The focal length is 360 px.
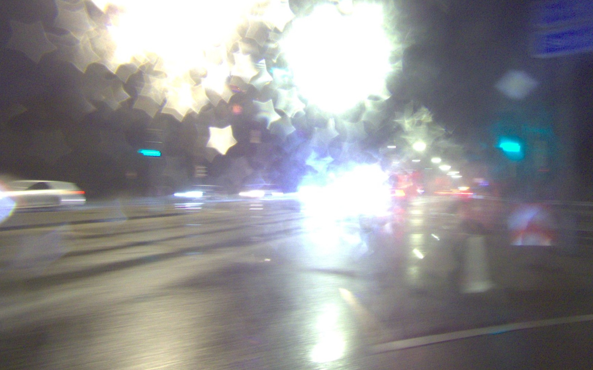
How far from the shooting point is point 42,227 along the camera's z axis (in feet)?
31.8

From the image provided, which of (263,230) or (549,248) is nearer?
(549,248)

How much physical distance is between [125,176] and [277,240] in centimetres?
3486

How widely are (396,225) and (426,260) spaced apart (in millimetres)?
5897

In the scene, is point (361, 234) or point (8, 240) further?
point (361, 234)

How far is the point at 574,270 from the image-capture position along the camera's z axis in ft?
20.1

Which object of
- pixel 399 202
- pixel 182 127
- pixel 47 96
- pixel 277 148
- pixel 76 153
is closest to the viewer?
pixel 399 202

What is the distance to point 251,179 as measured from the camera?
56454mm

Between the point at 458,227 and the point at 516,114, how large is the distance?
531cm

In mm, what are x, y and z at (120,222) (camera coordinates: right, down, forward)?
(-5641, 1158, 11536)

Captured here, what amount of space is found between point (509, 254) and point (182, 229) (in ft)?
26.2

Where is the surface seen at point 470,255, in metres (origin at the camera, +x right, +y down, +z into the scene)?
(3.73, 1.45, 7.78)

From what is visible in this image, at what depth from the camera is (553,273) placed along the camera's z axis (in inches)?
232

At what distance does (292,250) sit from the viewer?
7.74m

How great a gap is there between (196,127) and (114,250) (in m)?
48.9

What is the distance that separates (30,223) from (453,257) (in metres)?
11.1

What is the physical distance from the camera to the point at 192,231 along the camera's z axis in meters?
9.83

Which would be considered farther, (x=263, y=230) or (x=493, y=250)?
(x=263, y=230)

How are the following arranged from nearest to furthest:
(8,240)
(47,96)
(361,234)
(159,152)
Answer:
(8,240) < (361,234) < (159,152) < (47,96)

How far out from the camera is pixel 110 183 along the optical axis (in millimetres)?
37998

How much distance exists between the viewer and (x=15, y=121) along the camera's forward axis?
36148 mm

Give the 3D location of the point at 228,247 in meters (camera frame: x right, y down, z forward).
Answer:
(-1.43, 1.28, 7.63)

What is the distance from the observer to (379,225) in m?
13.1
